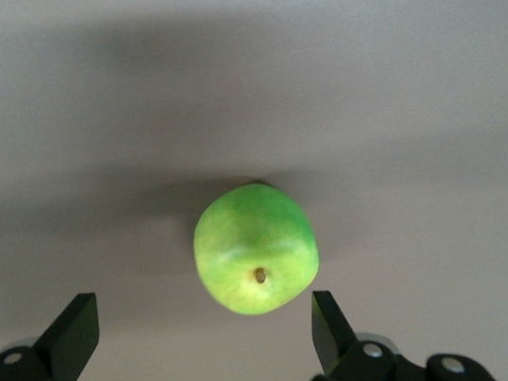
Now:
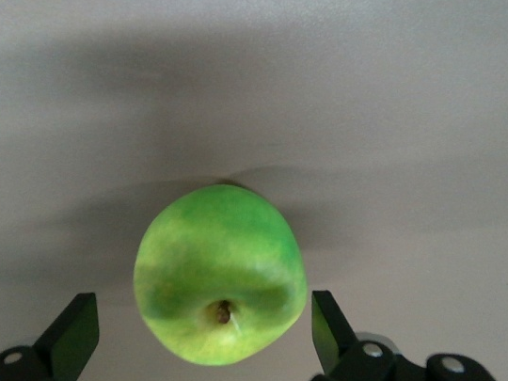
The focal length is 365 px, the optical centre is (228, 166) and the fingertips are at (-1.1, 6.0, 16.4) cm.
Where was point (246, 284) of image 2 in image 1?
[279, 256]
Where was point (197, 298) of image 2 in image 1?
[243, 265]
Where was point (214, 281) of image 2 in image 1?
[257, 253]
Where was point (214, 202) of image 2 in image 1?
[255, 198]
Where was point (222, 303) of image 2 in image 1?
[260, 269]
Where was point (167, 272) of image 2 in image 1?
[224, 246]
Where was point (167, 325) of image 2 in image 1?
[221, 284]
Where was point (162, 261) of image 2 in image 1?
[220, 238]
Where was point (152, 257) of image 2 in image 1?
[212, 235]
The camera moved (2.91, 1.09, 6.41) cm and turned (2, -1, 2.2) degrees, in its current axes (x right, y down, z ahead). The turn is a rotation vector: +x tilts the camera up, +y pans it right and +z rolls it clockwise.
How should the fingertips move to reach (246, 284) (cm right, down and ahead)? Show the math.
Match in image 1: (279, 256)
Lens distortion: small
With the camera's turn undone = (279, 256) rotated by (-2, 1, -2.2) degrees = (290, 268)
Parallax in x = 290 - 246 = 44 px
Pixels from centre = 290 - 228 = 62 px
Depth = (focal length * move right - pixels from centre * move ahead) / parallax = (365 * 2.91 - 62 * 6.41) / 44 = (1062.15 - 397.42) / 44 = 664.73 / 44 = 15.1 cm
Right of the camera = (x - centre x) * depth / focal length = (246 - 228) * 15.1 / 365 = 0.7 cm
Down from the camera = (y - centre y) * depth / focal length = (284 - 166) * 15.1 / 365 = 4.9 cm
Offset = (right, down, depth) - fingertips = (0.7, 4.9, 15.1) - (-1.1, 6.0, 16.4) = (1.8, -1.1, -1.3) cm
Would the fingertips close on that exact spot? maybe
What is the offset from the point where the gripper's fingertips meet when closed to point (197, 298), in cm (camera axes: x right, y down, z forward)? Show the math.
Match in image 1: (243, 265)
Lens distortion: small
With the camera's turn undone = (243, 265) rotated by (-2, 1, -2.2) degrees = (254, 278)
Parallax in x = 254 - 197 = 57 px
Pixels from centre = 254 - 228 = 26 px
Depth = (focal length * move right - pixels from centre * move ahead) / parallax = (365 * 2.91 - 26 * 6.41) / 57 = (1062.15 - 166.66) / 57 = 895.49 / 57 = 15.7 cm
Right of the camera = (x - centre x) * depth / focal length = (197 - 228) * 15.7 / 365 = -1.3 cm
Down from the camera = (y - centre y) * depth / focal length = (298 - 166) * 15.7 / 365 = 5.7 cm
Offset = (right, down, depth) - fingertips = (-1.3, 5.7, 15.7) - (-1.1, 6.0, 16.4) = (-0.2, -0.3, -0.7) cm
Would the fingertips close on that exact spot? yes
